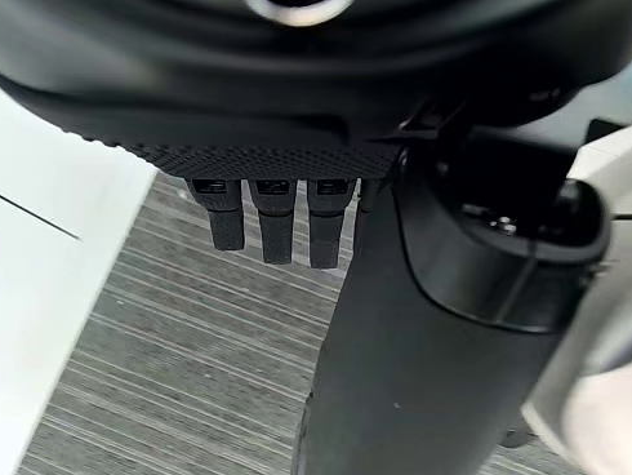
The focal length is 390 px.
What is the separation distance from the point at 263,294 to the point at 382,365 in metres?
0.507

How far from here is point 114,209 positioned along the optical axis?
0.547 meters

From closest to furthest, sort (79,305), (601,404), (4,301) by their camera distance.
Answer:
(601,404) → (4,301) → (79,305)

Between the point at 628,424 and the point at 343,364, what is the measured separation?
53 mm

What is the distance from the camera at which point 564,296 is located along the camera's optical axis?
56 millimetres

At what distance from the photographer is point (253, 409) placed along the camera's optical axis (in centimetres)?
52.7

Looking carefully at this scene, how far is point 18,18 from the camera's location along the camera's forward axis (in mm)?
47

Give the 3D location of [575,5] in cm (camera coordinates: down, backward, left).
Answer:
(-2.6, -4.5, -2.9)

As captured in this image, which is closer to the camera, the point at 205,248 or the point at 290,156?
the point at 290,156

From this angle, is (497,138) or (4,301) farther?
(4,301)

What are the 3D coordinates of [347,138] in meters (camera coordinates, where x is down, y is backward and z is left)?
(-0.016, -0.065, -0.005)

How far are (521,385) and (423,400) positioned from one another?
0.054 feet

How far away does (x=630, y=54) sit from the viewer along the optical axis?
0.052 m

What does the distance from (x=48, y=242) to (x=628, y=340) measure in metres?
0.528

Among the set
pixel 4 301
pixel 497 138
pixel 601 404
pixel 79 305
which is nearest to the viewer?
pixel 497 138

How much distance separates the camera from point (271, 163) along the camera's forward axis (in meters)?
0.080

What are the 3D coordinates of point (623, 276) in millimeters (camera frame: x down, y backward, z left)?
(8, -78, -60)

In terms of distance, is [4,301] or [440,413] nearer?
[440,413]

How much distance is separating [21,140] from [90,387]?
344 millimetres

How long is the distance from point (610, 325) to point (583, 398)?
1.6 centimetres

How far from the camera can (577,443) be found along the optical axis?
83 millimetres

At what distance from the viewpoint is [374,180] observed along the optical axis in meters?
0.085

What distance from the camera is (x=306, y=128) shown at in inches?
2.40
